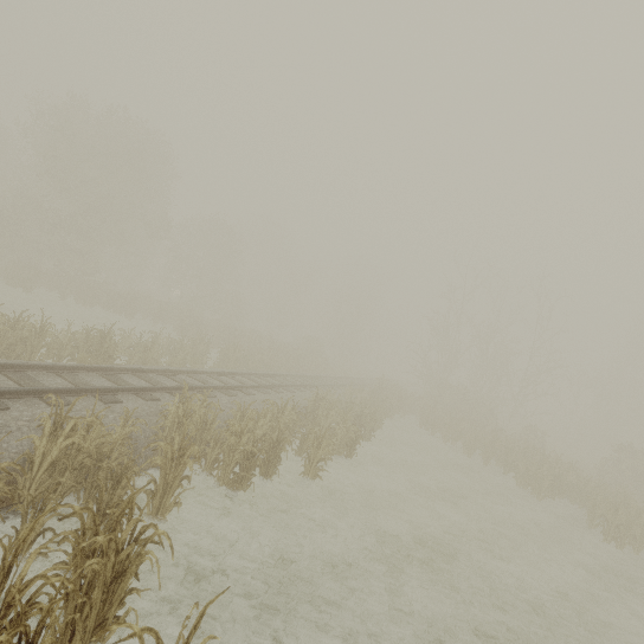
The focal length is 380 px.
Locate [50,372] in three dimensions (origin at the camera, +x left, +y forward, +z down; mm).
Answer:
(6727, 9424, 1242)

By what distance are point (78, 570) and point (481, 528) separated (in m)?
12.0

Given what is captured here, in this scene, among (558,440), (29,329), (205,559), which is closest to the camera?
(205,559)

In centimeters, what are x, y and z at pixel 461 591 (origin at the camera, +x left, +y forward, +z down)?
(-300, 834, 580)

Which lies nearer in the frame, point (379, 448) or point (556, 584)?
point (556, 584)

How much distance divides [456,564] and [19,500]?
9258mm

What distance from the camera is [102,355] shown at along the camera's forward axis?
1276 centimetres

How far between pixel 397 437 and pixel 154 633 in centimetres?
1909

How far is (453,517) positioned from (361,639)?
746cm

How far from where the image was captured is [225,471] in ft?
28.1

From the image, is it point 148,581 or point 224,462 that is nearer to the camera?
point 148,581

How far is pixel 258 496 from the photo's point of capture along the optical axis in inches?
371

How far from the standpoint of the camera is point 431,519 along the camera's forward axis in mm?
11690

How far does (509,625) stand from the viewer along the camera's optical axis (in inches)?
304

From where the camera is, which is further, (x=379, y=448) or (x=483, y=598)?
(x=379, y=448)

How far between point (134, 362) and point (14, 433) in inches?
342

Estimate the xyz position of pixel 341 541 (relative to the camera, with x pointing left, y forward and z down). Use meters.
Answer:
(-0.44, 8.68, 4.94)

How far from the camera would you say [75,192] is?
27.4 m

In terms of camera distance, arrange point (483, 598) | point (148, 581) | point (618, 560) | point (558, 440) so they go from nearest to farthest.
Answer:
point (148, 581) → point (483, 598) → point (618, 560) → point (558, 440)

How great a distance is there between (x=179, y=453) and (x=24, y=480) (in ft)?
7.31
